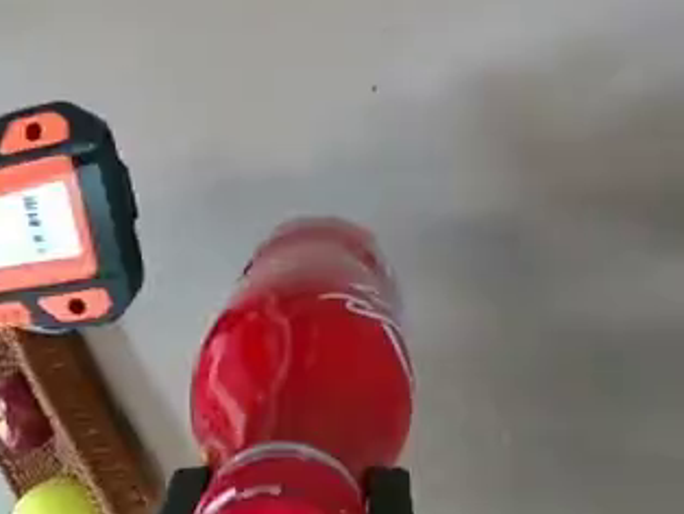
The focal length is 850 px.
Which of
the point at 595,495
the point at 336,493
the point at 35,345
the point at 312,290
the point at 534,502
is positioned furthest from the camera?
the point at 35,345

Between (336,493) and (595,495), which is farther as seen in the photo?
(595,495)

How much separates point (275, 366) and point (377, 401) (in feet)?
0.071

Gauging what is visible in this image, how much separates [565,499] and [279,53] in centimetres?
33.1

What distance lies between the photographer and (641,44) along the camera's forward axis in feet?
1.264

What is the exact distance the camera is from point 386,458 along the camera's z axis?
167mm

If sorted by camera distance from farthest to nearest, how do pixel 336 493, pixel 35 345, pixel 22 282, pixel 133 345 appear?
pixel 35 345, pixel 133 345, pixel 22 282, pixel 336 493

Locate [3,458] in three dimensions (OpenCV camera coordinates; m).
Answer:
(-0.381, 0.225, 0.959)

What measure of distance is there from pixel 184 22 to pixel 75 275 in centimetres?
41.6

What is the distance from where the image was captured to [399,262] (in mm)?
522

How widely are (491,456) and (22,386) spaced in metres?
0.541

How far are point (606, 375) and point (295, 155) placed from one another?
0.831 ft

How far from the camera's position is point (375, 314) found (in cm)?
19.1

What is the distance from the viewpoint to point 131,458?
0.805m

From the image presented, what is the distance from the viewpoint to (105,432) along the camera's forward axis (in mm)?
809

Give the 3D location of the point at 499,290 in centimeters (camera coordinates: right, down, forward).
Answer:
(8.8, 1.8, 47.2)

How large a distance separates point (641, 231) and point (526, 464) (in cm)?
15.6

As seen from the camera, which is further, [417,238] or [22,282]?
[417,238]

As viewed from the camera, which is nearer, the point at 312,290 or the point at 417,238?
the point at 312,290

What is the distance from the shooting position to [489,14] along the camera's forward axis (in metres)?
0.441

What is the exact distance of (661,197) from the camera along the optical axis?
39.4 cm

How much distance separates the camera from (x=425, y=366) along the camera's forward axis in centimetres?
52.3

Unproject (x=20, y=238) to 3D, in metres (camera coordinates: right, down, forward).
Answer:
(-0.101, -0.006, 0.266)
